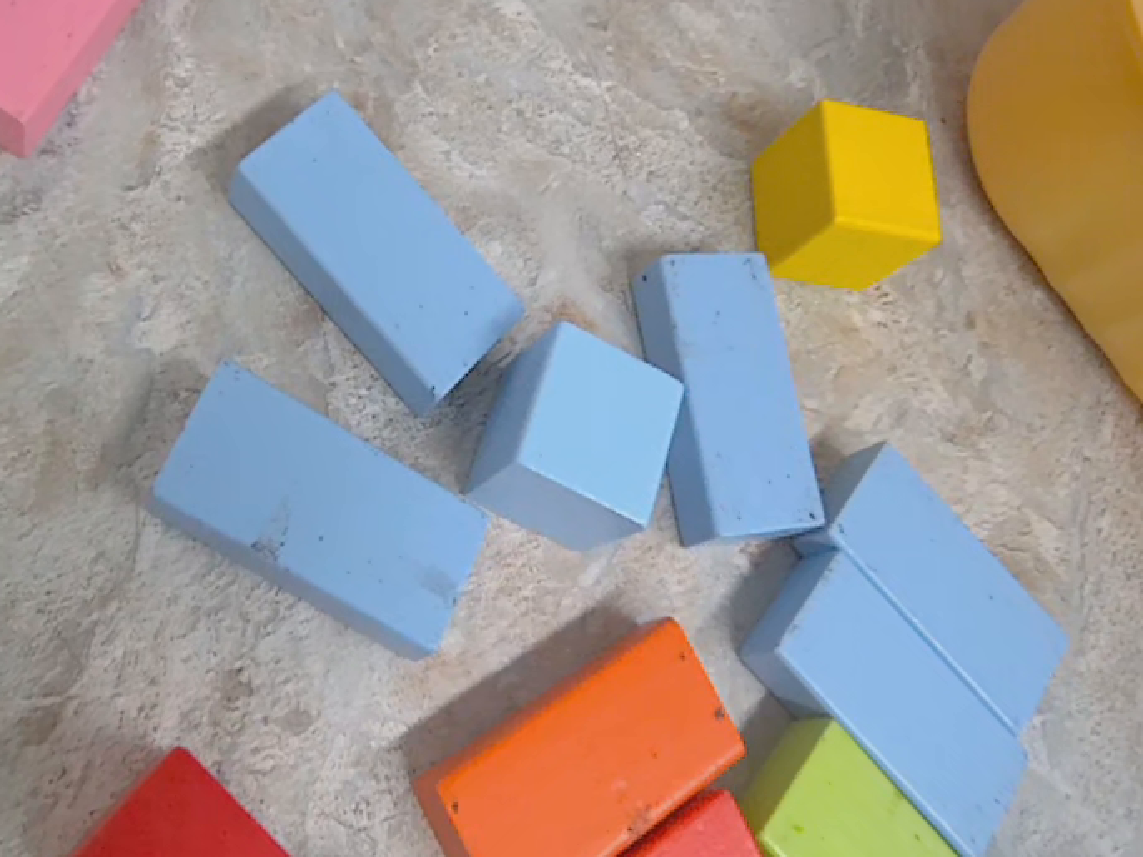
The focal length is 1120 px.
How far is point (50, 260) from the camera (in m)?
0.213
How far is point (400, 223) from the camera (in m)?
0.222
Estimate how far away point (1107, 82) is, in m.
0.244
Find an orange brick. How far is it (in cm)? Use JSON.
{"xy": [544, 799], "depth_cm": 20.0}
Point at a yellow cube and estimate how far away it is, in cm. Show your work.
Pixel: (844, 188)
Opposite edges: (835, 102), (854, 286)
Size in the image = √((854 − 835)² + (286 − 102)²) = 185 px
Physical size ≈ 4.0 cm
Depth = focal length × physical size ÷ size in the image = 1120 × 4.0 ÷ 185 = 24.2 cm
